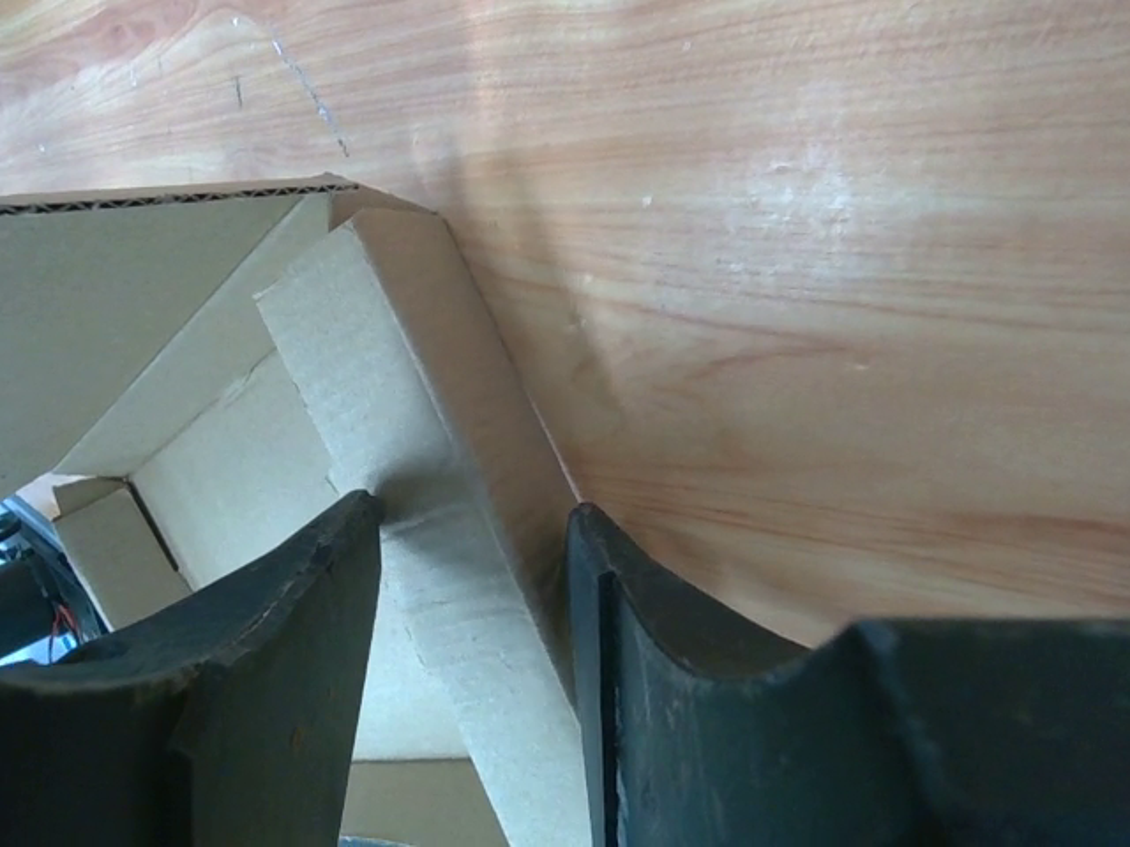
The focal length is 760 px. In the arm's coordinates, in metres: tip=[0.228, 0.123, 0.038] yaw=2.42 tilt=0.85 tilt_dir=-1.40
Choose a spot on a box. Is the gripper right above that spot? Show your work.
Box: at (219, 348)
Spot straight below the gripper: (470, 510)
Gap right in the image ≈ -0.097 m
Gap up in the image ≈ 0.013 m
Image right, in the arm's axes = (cos(yaw), sin(yaw)) = (cos(2.42), sin(2.42)) = (-0.751, 0.661)
Image up, in the arm's axes = (-sin(yaw), cos(yaw)) = (-0.661, -0.751)
Move = gap right · image right + gap up · image up = -0.097 · (-0.751, 0.661) + 0.013 · (-0.661, -0.751) = (0.064, -0.074) m
New position = tip + move = (0.228, 0.123) + (0.064, -0.074) = (0.292, 0.049) m
Length of the move = √(0.064² + (-0.074)²) = 0.098 m
Lined up (within 0.02 m)? 0.098 ≥ 0.02, so no
